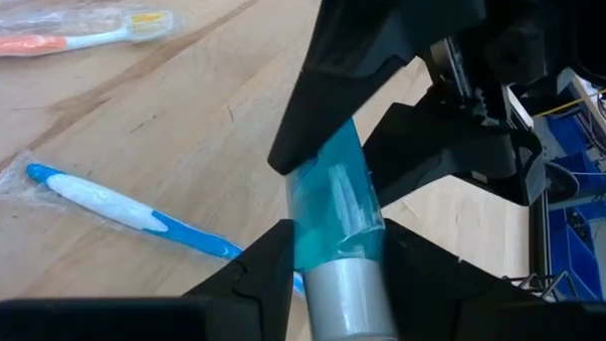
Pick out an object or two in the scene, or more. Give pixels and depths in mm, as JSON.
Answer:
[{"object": "silver cap", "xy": [351, 299], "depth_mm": 85}]

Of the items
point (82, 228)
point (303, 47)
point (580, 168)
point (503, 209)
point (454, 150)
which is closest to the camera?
point (454, 150)

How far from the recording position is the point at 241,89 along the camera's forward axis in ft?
0.839

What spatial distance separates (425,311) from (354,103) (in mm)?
63

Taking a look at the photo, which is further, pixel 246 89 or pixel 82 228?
pixel 246 89

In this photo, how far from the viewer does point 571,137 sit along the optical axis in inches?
115.83

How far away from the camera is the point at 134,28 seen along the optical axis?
0.687ft

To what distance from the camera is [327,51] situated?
113mm

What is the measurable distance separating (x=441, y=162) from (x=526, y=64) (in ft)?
0.154

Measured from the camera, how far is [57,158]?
6.62 inches

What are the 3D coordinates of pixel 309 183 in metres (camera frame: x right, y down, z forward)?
(0.002, 0.004, 0.103)

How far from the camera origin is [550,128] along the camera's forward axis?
3.138 meters

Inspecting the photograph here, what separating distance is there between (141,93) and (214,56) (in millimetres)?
68

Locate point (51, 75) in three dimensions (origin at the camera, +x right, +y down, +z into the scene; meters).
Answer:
(-0.140, -0.053, 0.179)

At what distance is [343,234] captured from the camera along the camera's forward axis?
91 millimetres

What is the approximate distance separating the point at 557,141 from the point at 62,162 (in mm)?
3808

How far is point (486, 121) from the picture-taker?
14.5cm

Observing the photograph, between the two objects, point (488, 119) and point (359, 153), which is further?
point (488, 119)
